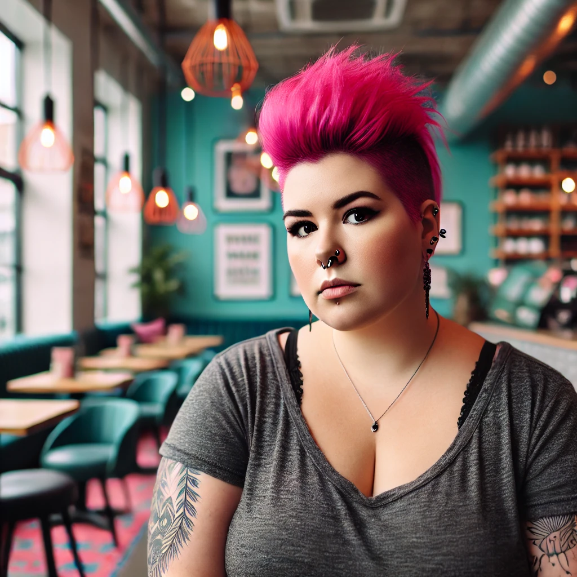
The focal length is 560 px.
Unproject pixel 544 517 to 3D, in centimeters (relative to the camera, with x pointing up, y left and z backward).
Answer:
(-34, -38, -83)

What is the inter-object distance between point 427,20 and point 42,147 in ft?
14.1

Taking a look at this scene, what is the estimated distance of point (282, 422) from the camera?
88 centimetres

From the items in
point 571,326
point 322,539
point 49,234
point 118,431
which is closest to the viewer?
point 322,539

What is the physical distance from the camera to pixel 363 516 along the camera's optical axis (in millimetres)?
819

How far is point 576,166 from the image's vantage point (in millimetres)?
7277

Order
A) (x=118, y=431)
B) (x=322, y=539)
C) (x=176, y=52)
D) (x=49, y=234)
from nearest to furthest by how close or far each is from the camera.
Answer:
(x=322, y=539) → (x=118, y=431) → (x=49, y=234) → (x=176, y=52)

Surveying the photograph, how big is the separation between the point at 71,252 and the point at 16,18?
79.8 inches

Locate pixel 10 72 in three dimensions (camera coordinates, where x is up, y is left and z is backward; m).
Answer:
(1.91, 2.46, -4.95)

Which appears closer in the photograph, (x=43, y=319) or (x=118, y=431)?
(x=118, y=431)

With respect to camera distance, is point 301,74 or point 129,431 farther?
point 129,431

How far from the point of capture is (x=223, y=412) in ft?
2.89

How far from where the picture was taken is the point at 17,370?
415 cm

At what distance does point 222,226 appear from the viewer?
775 centimetres

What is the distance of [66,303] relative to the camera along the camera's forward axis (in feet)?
17.1

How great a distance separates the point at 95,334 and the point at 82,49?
2.83 meters

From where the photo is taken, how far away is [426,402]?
900 millimetres

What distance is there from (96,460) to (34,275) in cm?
289

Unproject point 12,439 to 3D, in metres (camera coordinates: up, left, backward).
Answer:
(-0.98, 1.78, -3.61)

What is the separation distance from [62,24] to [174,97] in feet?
9.28

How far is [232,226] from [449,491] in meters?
7.08

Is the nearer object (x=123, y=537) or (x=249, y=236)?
(x=123, y=537)

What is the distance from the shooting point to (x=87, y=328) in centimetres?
559
